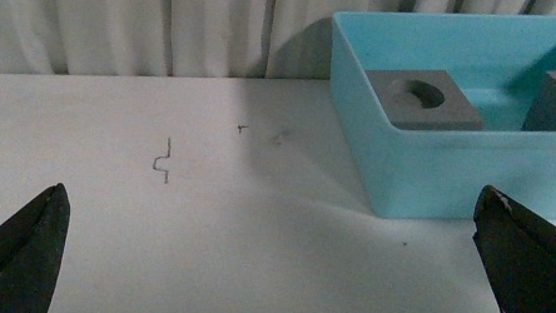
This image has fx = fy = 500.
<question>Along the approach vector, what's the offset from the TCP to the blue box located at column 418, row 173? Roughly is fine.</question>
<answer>approx. 24 centimeters</answer>
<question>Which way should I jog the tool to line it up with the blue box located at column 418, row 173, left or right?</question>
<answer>right</answer>
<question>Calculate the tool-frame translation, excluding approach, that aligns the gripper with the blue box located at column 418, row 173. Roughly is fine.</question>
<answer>right by 16 centimeters, down by 20 centimeters</answer>
